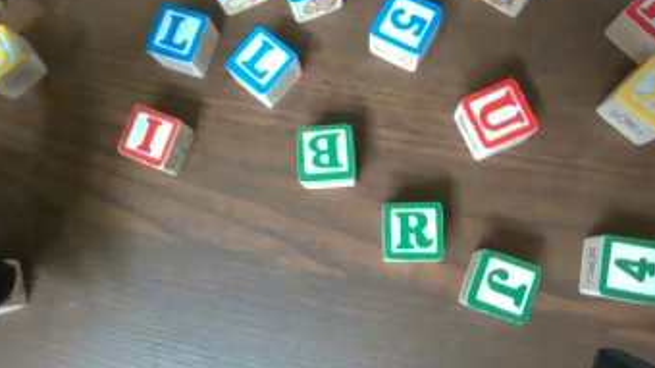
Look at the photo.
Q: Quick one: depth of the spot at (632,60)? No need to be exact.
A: Looks like 366 mm.
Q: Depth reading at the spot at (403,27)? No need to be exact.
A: Approximately 345 mm.
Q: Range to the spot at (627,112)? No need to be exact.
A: Looks like 339 mm.
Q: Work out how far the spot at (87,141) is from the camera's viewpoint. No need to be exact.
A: 380 mm or so.
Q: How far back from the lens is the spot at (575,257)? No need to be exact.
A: Looks like 354 mm.
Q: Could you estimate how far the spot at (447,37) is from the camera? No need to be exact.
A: About 374 mm from the camera.
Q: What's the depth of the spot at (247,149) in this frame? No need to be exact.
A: Looks like 373 mm.
